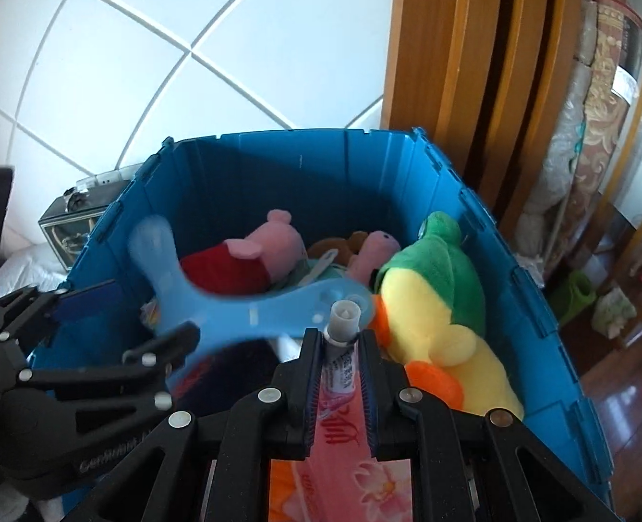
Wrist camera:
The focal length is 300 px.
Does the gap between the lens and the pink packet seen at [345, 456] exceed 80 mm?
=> yes
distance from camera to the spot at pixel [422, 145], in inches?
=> ~12.2 in
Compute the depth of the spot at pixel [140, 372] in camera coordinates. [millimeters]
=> ~102 mm
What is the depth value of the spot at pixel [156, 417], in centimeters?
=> ~9.0 cm
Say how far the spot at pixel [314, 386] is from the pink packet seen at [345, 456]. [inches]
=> ~3.1 in
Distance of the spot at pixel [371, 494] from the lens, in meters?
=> ~0.119 m
